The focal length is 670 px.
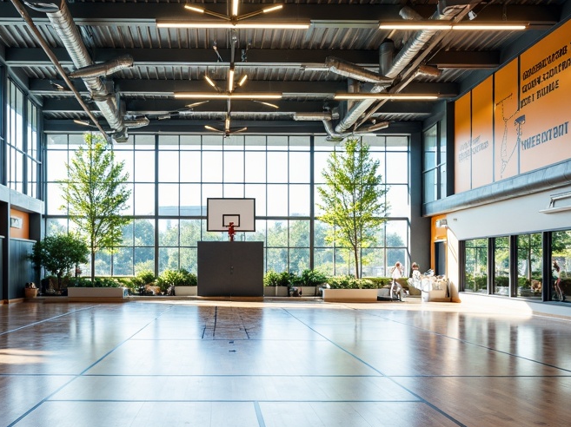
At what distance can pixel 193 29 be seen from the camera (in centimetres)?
1799

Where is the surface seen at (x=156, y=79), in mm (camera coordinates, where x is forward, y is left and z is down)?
(23330, 4642, -4819)

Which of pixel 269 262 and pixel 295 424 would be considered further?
pixel 269 262

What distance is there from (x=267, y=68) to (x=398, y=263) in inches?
409

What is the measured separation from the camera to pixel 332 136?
2760cm

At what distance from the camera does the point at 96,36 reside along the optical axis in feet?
60.4

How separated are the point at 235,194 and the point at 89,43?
43.0 ft

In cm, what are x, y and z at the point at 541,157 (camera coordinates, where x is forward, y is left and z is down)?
(1869, -684, -155)

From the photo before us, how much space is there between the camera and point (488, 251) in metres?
23.3

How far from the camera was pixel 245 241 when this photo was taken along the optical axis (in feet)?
88.8

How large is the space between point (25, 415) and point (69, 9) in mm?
11637

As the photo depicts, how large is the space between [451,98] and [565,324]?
1136 cm

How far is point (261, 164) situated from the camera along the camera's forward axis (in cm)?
3087

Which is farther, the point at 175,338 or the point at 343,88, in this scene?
the point at 343,88

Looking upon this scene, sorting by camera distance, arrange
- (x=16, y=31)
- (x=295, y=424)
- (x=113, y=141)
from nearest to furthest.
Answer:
(x=295, y=424) → (x=16, y=31) → (x=113, y=141)

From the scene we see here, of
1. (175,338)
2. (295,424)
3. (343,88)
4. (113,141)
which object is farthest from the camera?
(113,141)

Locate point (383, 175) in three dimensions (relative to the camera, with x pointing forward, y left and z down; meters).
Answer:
(30.89, -4.41, -1.76)

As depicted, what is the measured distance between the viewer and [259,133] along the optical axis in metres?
28.8

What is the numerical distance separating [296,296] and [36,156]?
41.0 ft

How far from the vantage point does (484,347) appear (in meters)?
11.4

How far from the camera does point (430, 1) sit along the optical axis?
16426mm

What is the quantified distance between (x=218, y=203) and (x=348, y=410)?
910 inches

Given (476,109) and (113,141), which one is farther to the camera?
(113,141)
